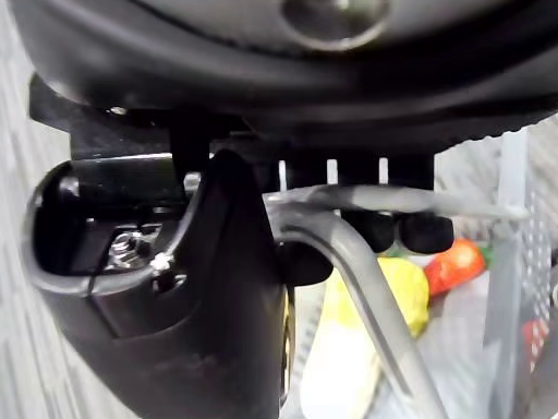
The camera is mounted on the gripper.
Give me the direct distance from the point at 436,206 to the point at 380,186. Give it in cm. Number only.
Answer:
2.6
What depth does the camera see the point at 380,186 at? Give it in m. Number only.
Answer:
0.098
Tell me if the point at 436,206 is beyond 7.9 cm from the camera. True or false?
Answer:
True
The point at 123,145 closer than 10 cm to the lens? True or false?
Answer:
True
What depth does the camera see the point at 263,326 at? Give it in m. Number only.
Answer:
0.075
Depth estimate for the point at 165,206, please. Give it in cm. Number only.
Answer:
6.4
